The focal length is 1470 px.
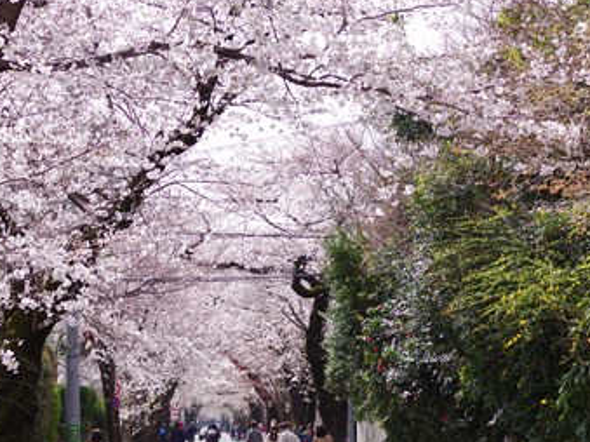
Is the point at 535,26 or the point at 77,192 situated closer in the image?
the point at 535,26

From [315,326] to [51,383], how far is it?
1327 cm

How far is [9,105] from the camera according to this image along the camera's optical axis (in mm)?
18356

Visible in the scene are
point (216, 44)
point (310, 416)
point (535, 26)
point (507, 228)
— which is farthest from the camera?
point (310, 416)

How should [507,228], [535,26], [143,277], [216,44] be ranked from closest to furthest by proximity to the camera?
[216,44], [535,26], [507,228], [143,277]

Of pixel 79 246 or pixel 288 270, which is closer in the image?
pixel 79 246

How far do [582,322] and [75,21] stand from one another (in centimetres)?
683

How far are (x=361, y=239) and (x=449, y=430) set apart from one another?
656 cm

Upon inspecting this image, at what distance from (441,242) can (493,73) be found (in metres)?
5.37

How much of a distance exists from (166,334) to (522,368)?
31466 mm

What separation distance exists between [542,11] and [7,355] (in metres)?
8.44

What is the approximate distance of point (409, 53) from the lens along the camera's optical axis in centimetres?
1452

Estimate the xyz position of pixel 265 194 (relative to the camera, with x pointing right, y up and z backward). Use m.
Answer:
(-0.69, 0.63, -34.16)

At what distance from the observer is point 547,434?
1824 centimetres

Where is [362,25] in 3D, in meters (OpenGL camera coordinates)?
(0.69, 1.98, -14.90)

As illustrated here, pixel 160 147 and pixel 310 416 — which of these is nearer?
pixel 160 147

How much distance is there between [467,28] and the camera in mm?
22405

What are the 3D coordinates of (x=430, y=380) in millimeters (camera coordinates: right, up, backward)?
(2276, -2670, -24649)

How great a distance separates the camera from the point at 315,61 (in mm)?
14093

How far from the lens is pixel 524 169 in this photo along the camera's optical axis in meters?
15.3

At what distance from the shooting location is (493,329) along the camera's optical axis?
19223 mm

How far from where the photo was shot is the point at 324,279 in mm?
34489

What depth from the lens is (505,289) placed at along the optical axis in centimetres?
1796
